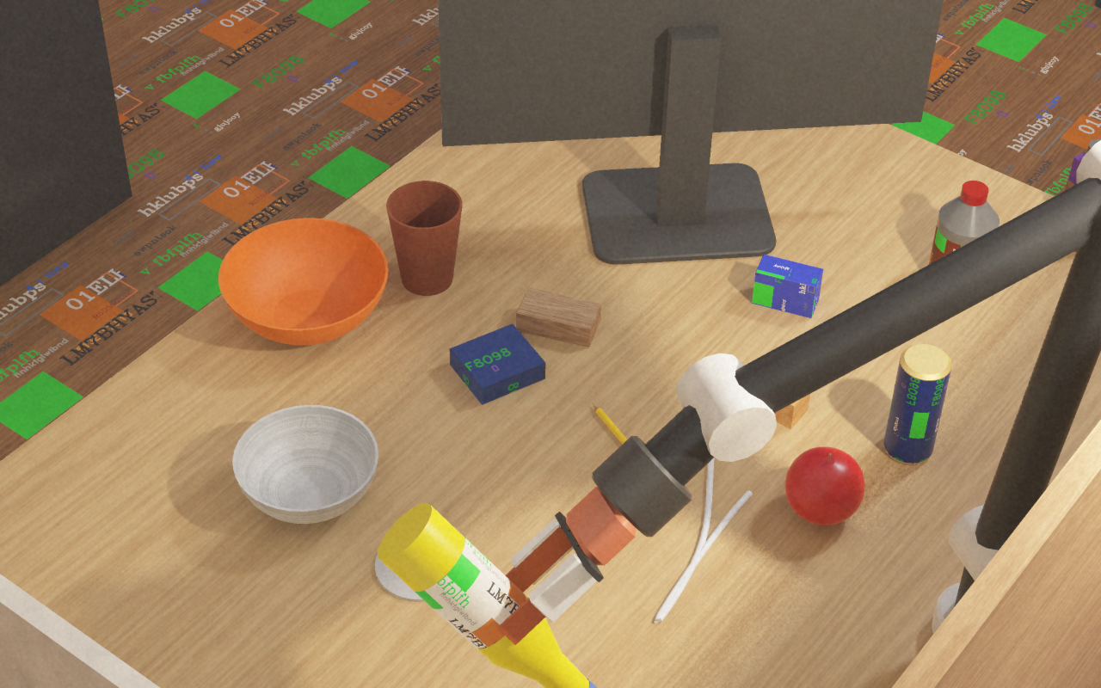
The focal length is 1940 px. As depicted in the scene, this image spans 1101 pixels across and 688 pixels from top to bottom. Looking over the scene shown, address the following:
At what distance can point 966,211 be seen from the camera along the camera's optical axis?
7.198 feet

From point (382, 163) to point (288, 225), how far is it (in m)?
1.361

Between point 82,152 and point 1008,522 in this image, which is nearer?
point 1008,522

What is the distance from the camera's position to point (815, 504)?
77.39 inches

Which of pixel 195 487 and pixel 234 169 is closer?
pixel 195 487

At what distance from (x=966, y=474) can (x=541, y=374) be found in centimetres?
47.2

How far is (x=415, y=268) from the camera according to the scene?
2.221 meters

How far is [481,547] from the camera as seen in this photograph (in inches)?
78.07

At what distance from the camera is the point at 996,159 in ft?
11.915

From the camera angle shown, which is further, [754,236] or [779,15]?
[754,236]

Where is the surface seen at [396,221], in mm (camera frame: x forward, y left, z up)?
(2177, 173, 137)

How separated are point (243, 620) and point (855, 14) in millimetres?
948

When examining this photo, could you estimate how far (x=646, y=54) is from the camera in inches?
86.22

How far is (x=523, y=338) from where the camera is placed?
2167 millimetres

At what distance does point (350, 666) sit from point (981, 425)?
74.0cm

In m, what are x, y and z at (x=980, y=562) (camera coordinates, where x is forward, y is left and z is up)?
(1.799, -0.398, -0.203)

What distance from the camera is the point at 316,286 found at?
225.6cm

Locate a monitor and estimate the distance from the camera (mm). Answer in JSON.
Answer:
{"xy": [678, 97], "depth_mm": 2203}
